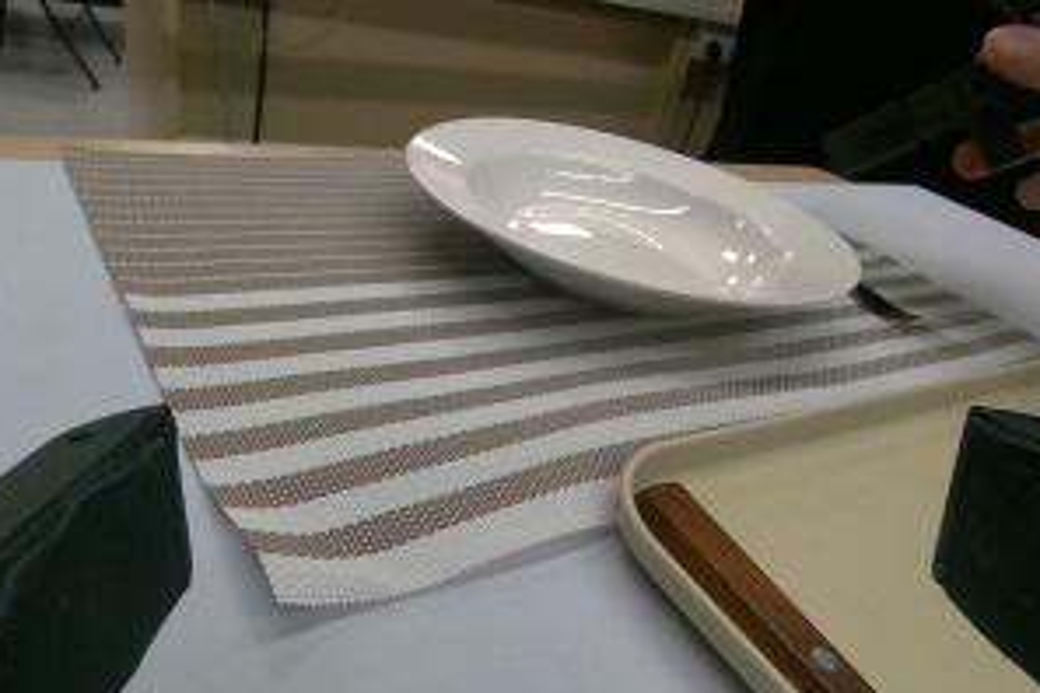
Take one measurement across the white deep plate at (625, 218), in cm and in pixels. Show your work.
True span ≈ 19.2 cm
Edge pixels: (407, 157), (846, 292)
Span in the image = √((846 − 407)² + (292 − 157)²) = 459 px
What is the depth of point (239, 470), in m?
0.196
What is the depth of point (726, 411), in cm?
27.2
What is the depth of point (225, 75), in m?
1.348
